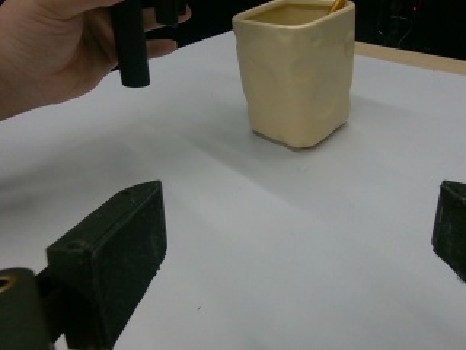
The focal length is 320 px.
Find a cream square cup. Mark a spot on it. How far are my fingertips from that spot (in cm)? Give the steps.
Where the fingertips would meet: at (296, 193), depth ~ 11.2 cm
Cream square cup: at (294, 40), depth ~ 22.4 cm
Forward = object depth - fingertip depth = 22.4 - 11.2 = 11.2 cm
Right of the fingertips ~ 0.8 cm
Down from the fingertips ~ -10.2 cm
Distance = sqrt(forward**2 + right**2 + down**2) = sqrt(11.2**2 + 0.8**2 + (-10.2)**2) = 15.2 cm
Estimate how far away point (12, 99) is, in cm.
24.6
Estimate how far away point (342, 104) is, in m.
0.294
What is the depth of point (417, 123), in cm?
30.6
